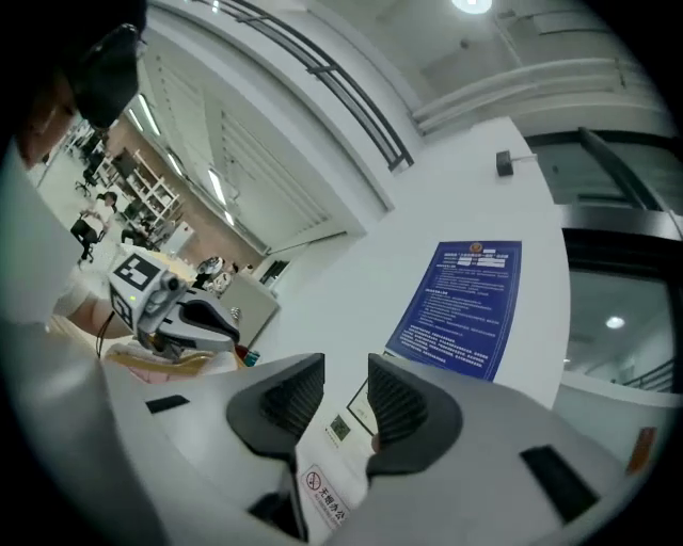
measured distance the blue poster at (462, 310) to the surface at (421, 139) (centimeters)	296.1
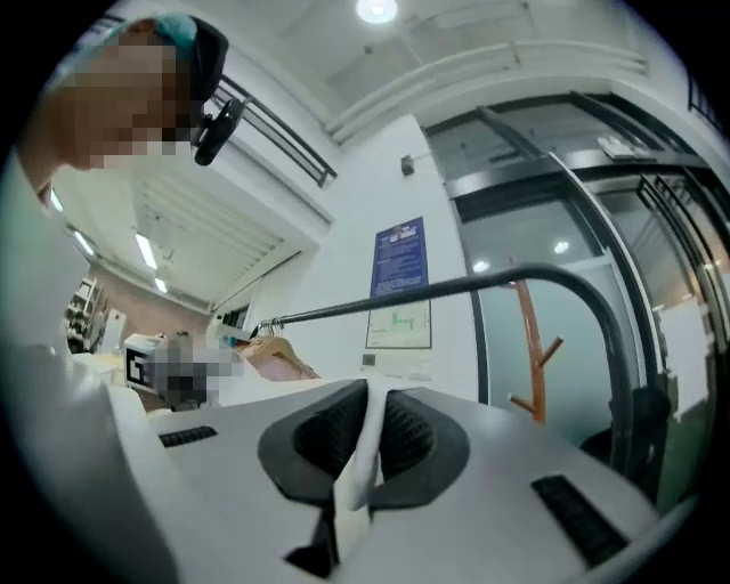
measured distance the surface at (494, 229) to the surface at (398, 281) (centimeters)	85.5
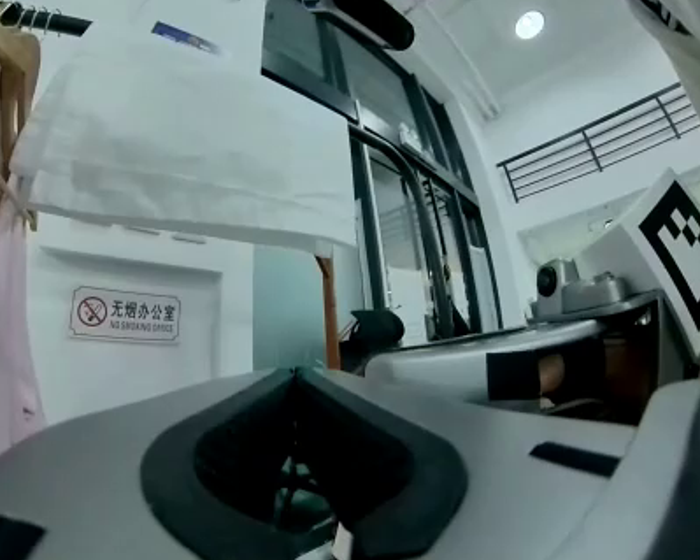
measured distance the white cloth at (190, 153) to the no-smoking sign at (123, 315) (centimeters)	47.5
